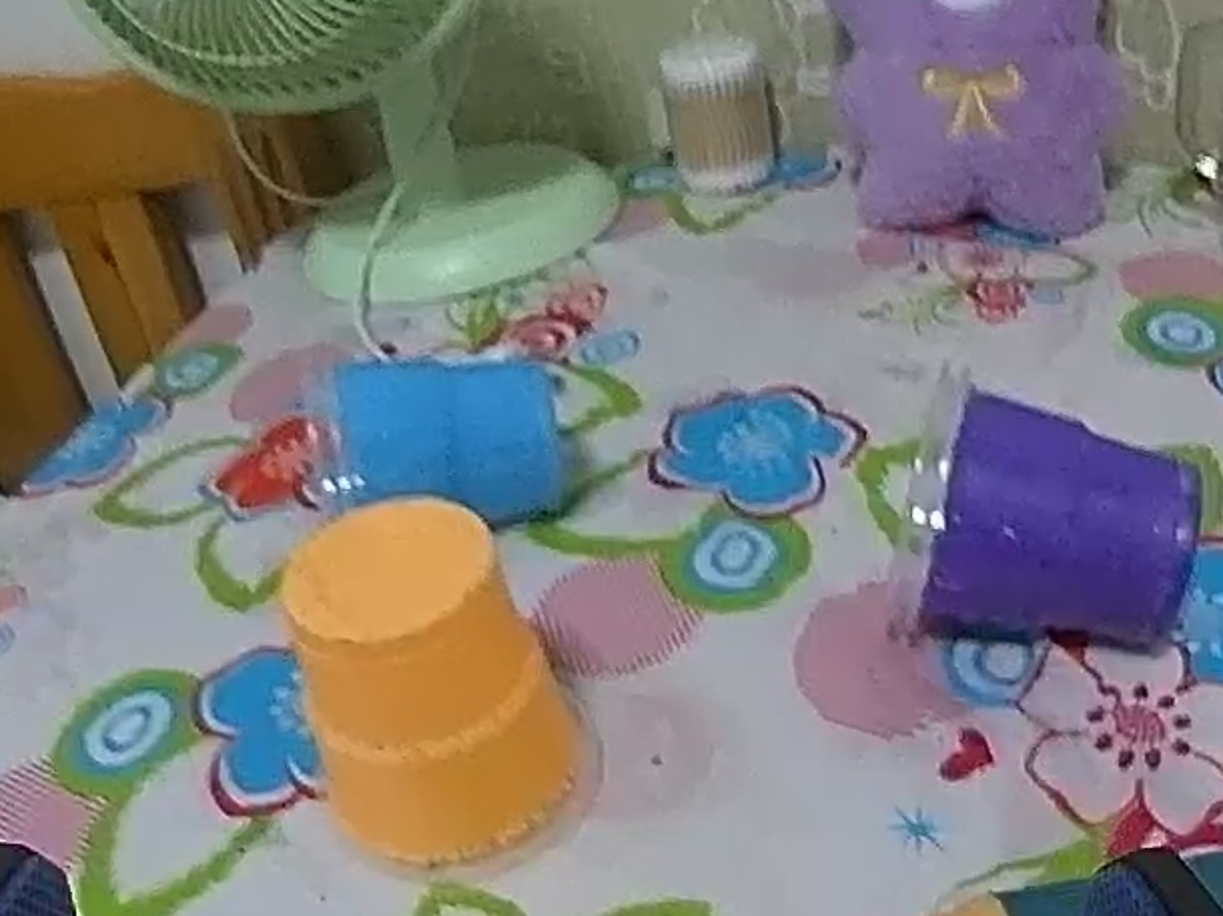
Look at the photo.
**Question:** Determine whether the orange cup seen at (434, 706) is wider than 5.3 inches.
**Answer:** no

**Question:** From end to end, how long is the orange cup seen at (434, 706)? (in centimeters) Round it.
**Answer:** about 9 centimeters

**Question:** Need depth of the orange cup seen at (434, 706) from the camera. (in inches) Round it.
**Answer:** about 11 inches

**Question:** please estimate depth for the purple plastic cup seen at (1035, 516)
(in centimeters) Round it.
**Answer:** about 30 centimeters

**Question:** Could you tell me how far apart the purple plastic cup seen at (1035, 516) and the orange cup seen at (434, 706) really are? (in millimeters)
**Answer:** about 158 millimeters

